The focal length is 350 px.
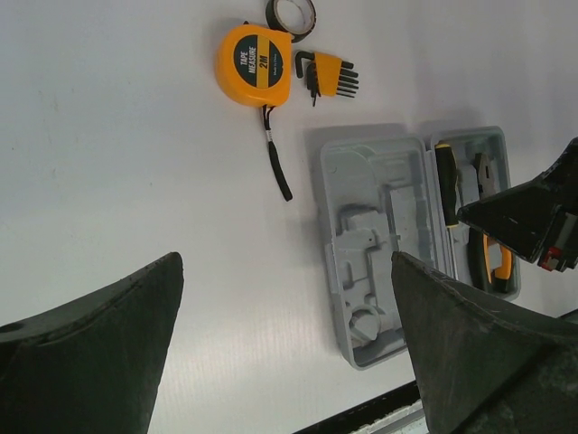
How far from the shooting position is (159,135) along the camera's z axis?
0.256 meters

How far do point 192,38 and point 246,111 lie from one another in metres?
0.066

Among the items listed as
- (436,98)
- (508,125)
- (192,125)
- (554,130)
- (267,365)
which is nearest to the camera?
(192,125)

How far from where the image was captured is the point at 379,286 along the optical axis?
32.6cm

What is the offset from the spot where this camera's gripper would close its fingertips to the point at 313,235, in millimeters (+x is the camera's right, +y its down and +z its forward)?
(22, -3, 163)

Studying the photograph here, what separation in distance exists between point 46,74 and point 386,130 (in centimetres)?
28.2

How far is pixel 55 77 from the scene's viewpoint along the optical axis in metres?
0.227

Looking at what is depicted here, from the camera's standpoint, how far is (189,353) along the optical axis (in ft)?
0.871

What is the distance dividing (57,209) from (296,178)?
178mm

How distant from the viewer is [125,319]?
9.8cm

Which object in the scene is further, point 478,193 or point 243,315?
point 478,193

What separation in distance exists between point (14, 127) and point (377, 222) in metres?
0.282

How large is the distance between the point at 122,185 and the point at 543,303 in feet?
1.733

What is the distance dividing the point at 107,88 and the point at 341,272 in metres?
0.233

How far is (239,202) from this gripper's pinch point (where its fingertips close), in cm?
14.3

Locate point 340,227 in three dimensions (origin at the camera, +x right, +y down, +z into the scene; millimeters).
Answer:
(45, 9, 321)

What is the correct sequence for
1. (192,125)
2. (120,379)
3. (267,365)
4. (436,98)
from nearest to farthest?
(120,379)
(192,125)
(267,365)
(436,98)

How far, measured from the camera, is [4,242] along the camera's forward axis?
0.707ft

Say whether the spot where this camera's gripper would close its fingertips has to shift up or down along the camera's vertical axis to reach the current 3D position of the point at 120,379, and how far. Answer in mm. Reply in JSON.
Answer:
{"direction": "down", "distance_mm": 26}

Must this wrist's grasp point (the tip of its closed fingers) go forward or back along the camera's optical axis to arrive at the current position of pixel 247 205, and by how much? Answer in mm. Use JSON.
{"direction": "forward", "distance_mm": 137}

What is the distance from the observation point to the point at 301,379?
0.308 meters

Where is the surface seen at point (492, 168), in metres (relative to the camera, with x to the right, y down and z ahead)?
(0.234, -0.057, 0.406)

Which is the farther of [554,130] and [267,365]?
[554,130]

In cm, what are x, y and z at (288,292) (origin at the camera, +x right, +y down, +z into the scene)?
(-0.3, 6.4, 30.2)

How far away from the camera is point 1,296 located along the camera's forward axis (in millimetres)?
215

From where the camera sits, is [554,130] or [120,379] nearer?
[120,379]

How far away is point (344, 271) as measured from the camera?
0.318m
